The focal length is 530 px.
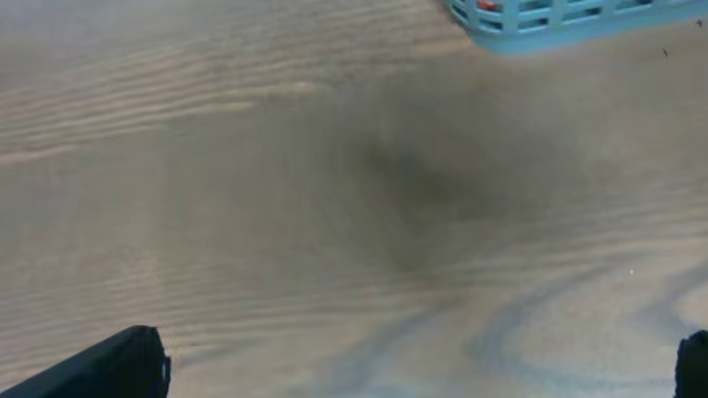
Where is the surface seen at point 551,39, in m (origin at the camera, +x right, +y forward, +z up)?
(0.149, 0.378, 0.121)

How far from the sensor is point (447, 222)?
368 millimetres

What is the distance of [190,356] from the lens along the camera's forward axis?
384 millimetres

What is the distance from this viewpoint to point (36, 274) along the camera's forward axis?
0.43m

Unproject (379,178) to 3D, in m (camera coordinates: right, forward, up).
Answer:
(0.020, 0.390, 0.015)

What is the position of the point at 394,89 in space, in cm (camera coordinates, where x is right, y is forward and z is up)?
(3.2, 41.0, 8.6)

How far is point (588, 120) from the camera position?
36.3 cm

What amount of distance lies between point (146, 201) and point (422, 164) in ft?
0.71

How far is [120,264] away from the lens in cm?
42.0

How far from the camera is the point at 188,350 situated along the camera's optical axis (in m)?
0.39

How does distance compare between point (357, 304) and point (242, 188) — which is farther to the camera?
point (242, 188)

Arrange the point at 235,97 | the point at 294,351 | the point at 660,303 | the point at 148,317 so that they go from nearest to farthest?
the point at 660,303 → the point at 294,351 → the point at 148,317 → the point at 235,97

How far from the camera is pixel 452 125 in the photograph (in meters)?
0.39

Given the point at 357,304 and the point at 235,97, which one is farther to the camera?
the point at 235,97

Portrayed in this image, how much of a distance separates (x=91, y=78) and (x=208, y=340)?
26.1 centimetres

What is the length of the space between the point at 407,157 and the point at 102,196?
0.802ft

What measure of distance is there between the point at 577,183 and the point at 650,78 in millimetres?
101

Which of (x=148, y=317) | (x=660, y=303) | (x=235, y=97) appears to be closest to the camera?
(x=660, y=303)

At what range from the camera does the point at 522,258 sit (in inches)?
13.68

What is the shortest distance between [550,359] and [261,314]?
19.6cm

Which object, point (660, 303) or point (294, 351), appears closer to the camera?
point (660, 303)

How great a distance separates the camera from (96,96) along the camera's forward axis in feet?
1.56

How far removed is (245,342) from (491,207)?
7.63 inches
